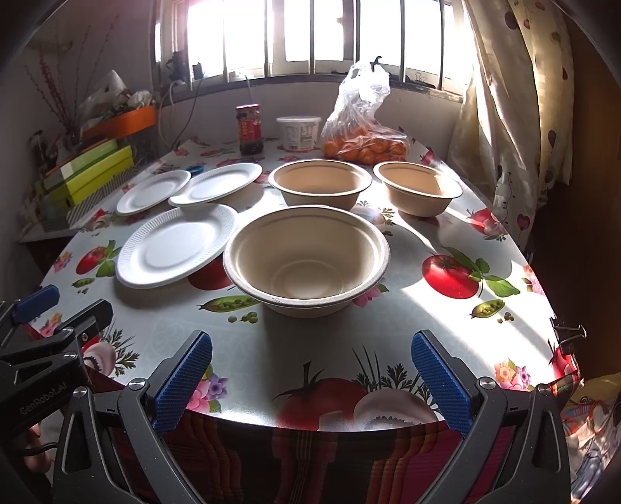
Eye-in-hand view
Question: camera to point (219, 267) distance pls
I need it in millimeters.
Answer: Around 238 mm

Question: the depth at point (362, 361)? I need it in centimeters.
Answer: Around 15.8 cm

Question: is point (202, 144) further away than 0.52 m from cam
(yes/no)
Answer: Yes

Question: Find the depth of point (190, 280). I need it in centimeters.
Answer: Around 22.3 cm

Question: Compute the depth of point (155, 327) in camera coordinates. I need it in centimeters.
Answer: Around 17.8 cm

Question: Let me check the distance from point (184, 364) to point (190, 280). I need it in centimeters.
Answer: Around 16.3 cm

